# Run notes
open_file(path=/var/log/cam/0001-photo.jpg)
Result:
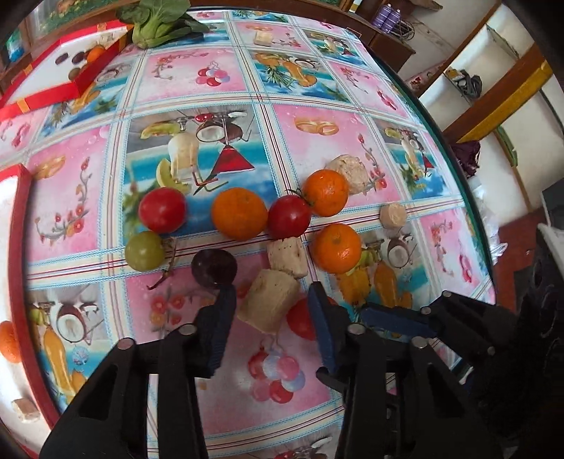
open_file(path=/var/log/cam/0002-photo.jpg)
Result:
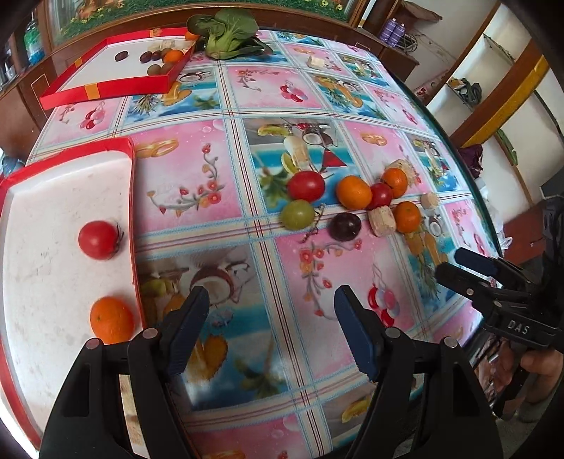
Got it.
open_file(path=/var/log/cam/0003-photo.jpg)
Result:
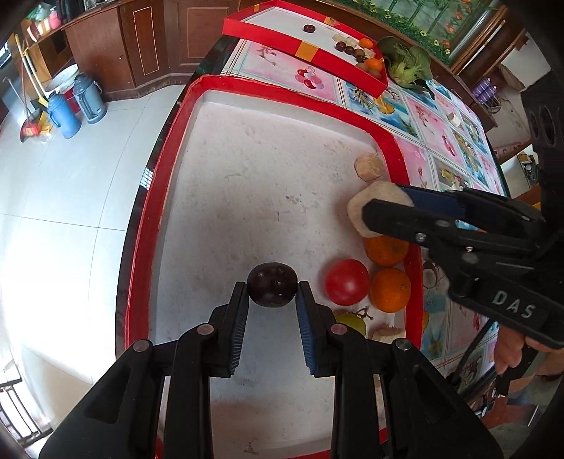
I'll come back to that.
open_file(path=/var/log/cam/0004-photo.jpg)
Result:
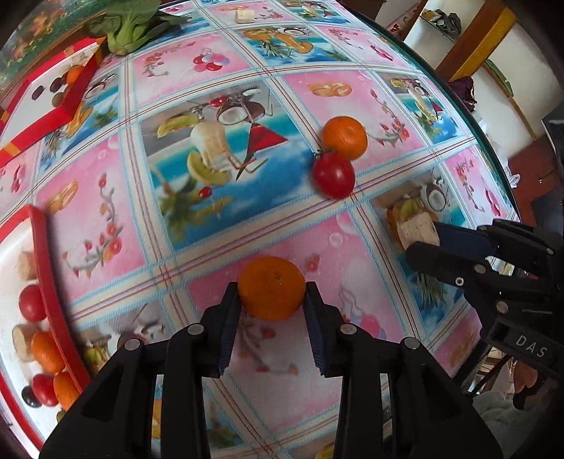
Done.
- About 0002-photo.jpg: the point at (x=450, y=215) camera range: 25.9cm
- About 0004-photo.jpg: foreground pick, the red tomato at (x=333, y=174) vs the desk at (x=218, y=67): the red tomato
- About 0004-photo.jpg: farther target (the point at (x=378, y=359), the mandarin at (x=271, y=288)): the mandarin at (x=271, y=288)
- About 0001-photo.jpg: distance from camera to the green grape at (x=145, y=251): 11.2cm
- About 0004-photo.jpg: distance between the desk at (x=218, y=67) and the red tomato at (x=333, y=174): 17.4cm
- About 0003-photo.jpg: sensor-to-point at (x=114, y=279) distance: 74.8cm
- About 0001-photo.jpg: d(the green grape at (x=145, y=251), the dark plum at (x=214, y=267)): 4.4cm
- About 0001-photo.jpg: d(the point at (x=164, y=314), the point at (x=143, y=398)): 7.7cm
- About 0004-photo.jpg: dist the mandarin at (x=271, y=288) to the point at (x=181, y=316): 6.6cm
